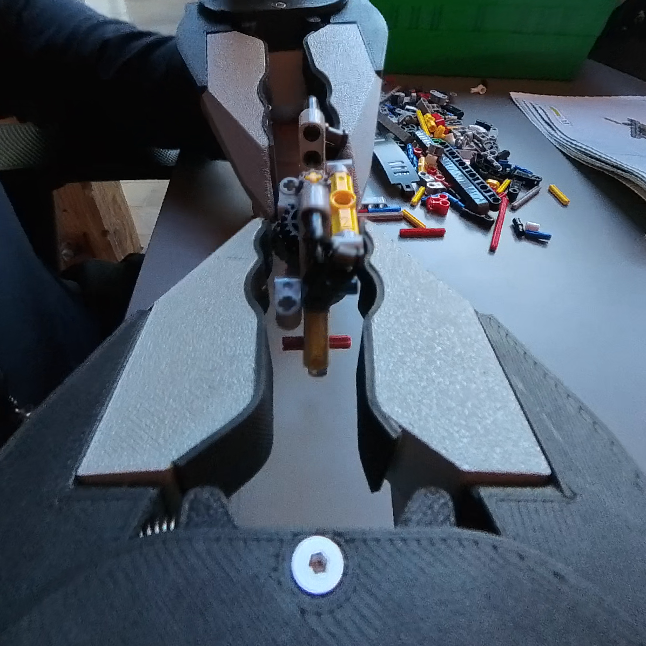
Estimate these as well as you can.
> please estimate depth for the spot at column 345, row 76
Somewhere near 164 mm.
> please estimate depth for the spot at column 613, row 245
Somewhere near 291 mm.
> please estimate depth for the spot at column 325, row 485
Somewhere near 185 mm.
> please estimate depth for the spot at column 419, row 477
Somewhere near 71 mm.
